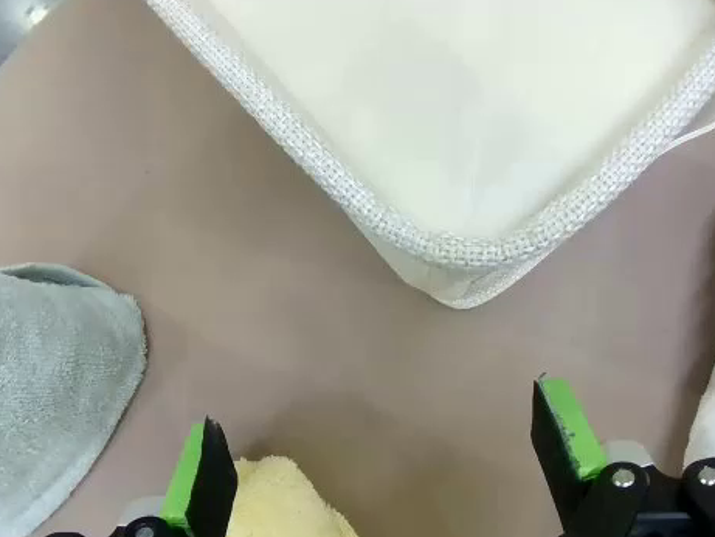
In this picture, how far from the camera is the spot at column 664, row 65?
232mm

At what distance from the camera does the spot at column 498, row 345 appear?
241mm

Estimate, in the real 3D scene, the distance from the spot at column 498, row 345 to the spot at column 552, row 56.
135mm

